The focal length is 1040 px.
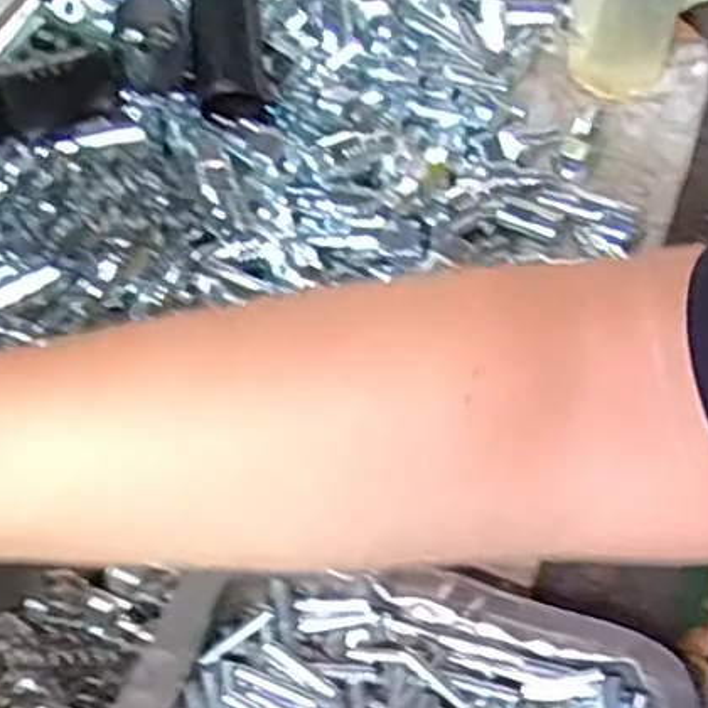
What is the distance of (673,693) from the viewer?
1.125 feet

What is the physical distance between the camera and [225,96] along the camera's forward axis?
0.50 metres

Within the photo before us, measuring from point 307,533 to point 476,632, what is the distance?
108 mm

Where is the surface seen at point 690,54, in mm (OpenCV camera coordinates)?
(211, -188, 635)

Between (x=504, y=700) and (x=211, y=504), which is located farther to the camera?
(x=504, y=700)

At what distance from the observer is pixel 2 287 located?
0.46 metres

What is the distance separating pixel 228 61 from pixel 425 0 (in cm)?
15.2

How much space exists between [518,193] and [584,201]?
0.04 meters

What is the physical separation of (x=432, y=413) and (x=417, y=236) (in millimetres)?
228

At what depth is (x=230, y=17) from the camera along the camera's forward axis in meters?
0.52

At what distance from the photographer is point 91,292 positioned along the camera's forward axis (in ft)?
1.47

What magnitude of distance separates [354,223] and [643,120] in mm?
221

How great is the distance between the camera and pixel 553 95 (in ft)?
2.04

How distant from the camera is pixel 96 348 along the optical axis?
288mm

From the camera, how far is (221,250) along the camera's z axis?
0.48 m

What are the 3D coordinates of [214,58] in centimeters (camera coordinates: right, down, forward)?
(-6.5, -14.2, 51.7)

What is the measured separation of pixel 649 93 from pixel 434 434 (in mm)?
429

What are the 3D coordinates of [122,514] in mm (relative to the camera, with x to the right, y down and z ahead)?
(-59, 42, 283)

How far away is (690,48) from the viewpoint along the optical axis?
2.090 ft
